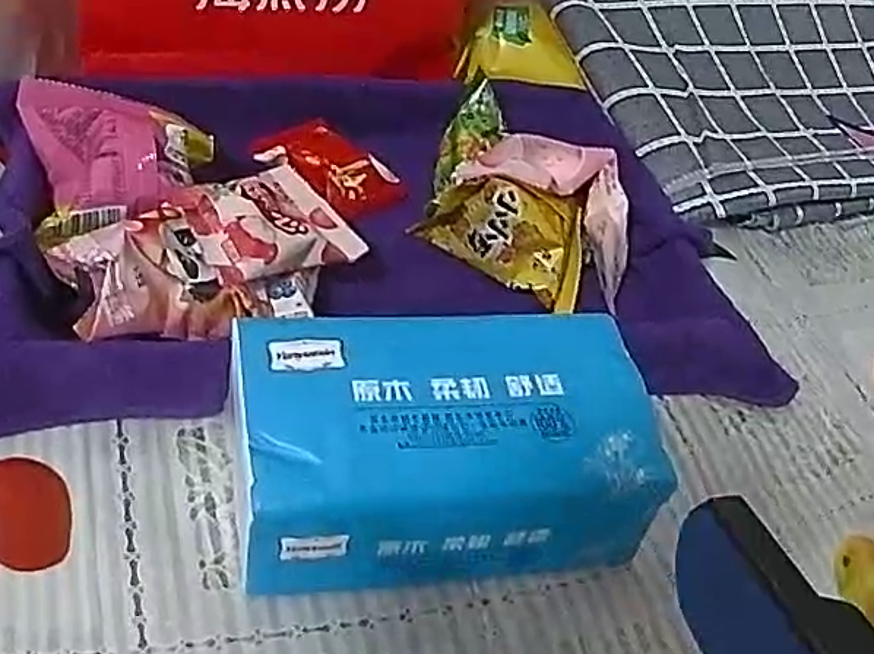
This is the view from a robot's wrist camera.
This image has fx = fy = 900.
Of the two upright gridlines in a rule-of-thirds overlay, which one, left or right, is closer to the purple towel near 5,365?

left

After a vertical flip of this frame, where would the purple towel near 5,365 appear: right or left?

left

